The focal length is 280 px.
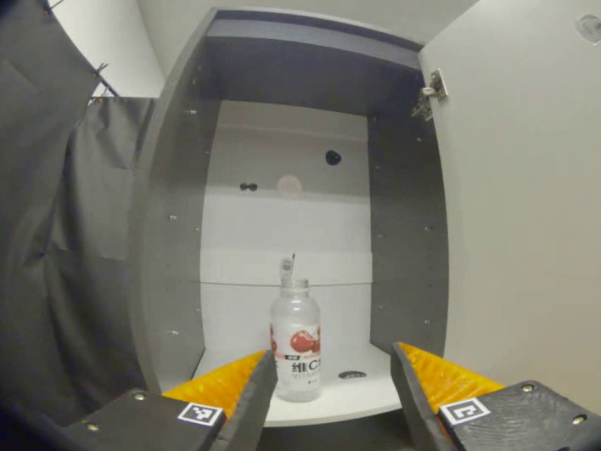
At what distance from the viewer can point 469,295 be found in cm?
27.4

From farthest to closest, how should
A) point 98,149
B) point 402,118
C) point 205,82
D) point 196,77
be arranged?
point 98,149
point 402,118
point 205,82
point 196,77

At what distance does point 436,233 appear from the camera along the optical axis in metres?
0.353

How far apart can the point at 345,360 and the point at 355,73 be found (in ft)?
2.072

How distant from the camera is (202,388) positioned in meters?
0.099

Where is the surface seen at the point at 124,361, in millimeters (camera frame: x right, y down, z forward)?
(-621, 545, 681)

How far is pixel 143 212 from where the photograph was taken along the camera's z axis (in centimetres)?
23.0

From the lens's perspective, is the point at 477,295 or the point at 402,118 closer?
the point at 477,295

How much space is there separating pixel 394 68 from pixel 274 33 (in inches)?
8.45

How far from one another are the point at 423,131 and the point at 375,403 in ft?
1.568

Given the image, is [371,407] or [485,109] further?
[371,407]

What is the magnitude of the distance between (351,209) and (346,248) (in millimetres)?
100

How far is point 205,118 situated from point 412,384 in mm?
509

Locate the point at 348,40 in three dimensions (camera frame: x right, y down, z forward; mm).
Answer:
(73, -349, 348)

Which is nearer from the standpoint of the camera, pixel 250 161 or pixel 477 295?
pixel 477 295

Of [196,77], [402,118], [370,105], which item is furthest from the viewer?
[370,105]

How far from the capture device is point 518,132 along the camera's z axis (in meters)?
0.200

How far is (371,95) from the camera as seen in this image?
500 mm

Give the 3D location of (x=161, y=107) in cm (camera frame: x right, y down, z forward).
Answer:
(-15.4, -14.0, 24.0)

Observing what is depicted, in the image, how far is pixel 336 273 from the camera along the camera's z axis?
568 millimetres

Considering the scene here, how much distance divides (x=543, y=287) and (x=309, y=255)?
44.1cm

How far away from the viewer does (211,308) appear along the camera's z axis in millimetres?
505

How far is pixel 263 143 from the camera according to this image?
575mm
